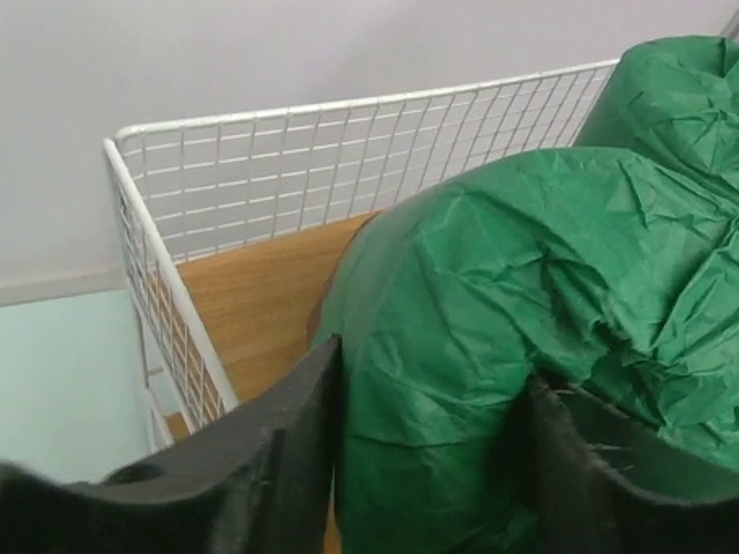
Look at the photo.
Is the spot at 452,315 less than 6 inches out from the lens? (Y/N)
Y

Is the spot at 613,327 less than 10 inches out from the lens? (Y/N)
Y

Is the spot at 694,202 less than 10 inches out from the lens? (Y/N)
Y

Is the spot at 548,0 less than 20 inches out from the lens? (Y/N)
N

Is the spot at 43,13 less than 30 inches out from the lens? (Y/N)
Y

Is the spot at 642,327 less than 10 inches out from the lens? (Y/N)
Y

